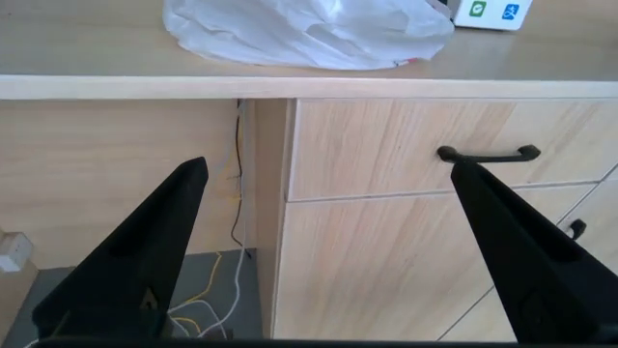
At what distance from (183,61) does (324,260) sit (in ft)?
1.042

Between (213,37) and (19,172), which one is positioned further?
(19,172)

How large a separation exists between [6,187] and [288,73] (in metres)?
0.965

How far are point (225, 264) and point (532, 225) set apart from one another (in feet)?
3.743

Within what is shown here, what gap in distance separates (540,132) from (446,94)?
0.461 ft

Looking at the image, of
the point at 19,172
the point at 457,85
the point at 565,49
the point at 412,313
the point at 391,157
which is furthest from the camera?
the point at 19,172

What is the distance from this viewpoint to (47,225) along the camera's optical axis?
929 millimetres

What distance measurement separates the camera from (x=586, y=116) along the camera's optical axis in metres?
0.336

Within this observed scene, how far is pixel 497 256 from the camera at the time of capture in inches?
3.95

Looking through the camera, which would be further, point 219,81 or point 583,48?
point 583,48

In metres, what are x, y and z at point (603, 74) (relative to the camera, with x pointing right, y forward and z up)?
(0.302, 0.325, 0.106)

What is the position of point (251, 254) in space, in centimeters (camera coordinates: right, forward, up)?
(-22.0, 117.2, -28.7)

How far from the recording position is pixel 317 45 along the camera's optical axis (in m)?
0.242

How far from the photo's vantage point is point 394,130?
0.301 metres

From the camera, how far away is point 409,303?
61.2 cm

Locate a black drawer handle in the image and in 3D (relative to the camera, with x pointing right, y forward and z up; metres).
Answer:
[498, 159], at (0.198, 0.331, 0.019)

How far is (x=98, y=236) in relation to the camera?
1008 millimetres

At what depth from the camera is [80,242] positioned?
3.298ft
